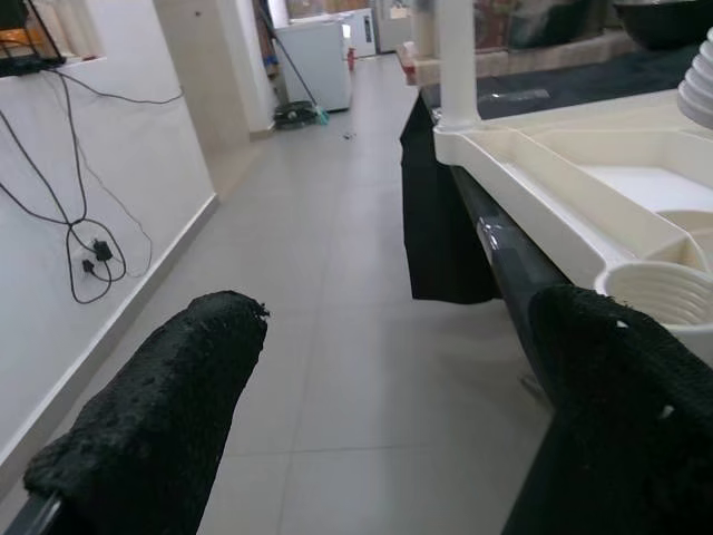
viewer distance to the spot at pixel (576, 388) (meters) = 0.09
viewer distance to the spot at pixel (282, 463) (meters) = 1.01
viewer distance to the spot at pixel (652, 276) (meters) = 0.21
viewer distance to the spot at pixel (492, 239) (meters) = 0.34
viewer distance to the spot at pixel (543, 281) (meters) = 0.28
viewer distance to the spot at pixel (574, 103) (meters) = 0.58
